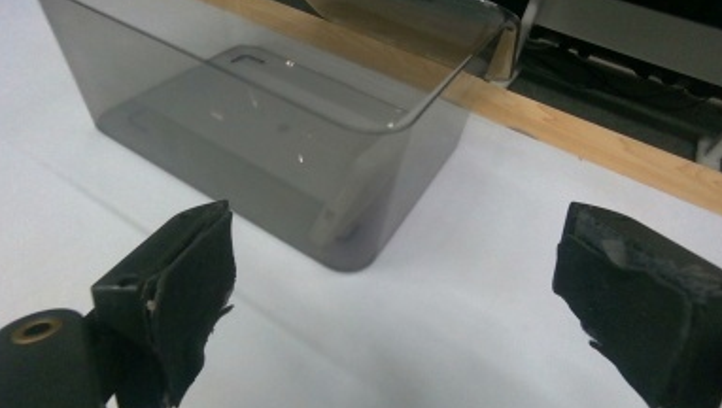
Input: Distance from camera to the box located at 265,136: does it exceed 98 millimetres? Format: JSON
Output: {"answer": true}
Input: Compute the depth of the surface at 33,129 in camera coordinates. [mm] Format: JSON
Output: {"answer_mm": 273}
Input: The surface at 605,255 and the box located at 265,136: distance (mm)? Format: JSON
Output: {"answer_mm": 144}
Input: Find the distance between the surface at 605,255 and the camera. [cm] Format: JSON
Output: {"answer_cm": 7.9}
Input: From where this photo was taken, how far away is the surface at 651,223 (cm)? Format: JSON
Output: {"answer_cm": 28.7}
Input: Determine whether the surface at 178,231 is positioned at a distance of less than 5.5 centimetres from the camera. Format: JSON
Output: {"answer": false}
